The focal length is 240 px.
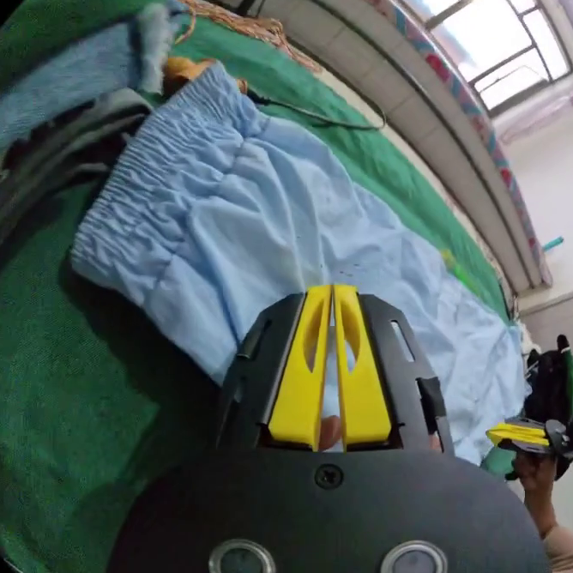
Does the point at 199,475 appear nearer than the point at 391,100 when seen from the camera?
Yes

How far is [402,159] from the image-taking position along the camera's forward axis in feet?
1.659

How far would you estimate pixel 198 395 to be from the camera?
0.139 meters

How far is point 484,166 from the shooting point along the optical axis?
1045 mm

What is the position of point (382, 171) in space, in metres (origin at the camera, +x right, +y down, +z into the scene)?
(0.186, -0.236, 0.434)

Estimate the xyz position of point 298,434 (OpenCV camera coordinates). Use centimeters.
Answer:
(0.2, 4.2, 6.1)

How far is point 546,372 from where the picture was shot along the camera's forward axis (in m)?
0.519

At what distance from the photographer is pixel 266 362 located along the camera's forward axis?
0.272ft

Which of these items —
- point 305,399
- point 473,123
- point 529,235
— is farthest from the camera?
point 529,235

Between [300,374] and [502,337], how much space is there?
0.724 metres

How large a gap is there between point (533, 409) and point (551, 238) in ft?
8.732

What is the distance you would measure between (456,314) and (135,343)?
1.467 feet

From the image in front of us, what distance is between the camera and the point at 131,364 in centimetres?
12.4

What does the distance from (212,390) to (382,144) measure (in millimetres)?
567

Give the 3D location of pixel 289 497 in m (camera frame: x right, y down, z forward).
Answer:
(-0.002, 0.047, 0.042)

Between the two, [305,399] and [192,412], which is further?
[192,412]

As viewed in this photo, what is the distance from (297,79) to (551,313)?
312.1 cm

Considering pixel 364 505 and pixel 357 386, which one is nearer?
pixel 364 505

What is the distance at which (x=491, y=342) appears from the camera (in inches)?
16.23

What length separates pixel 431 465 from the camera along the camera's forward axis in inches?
1.60

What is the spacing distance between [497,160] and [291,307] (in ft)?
5.590

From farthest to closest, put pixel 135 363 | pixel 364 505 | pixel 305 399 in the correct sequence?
pixel 135 363 > pixel 305 399 > pixel 364 505

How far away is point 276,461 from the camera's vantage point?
4.9 cm
